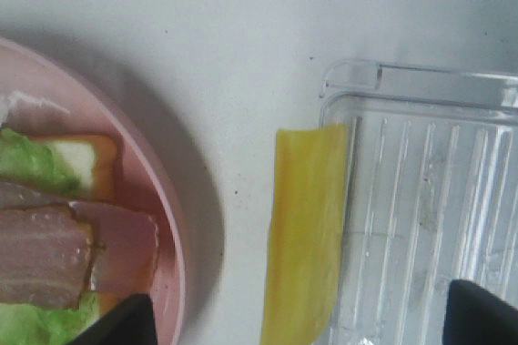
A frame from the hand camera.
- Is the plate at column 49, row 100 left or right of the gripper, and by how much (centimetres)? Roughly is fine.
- 11 centimetres left
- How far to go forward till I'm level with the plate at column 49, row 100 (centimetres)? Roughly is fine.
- Approximately 13 centimetres
